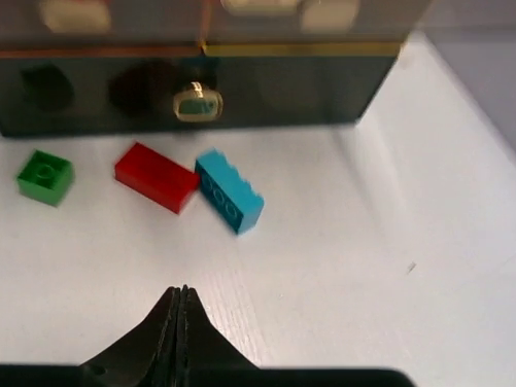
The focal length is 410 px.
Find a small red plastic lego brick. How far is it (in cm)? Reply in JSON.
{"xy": [143, 170], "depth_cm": 32.5}
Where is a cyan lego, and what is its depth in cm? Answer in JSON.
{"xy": [231, 195], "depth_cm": 30.6}
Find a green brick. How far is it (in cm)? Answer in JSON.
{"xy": [45, 179], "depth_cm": 30.8}
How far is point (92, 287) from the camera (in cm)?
29.4
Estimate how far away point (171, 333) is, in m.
0.10
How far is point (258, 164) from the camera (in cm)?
36.1
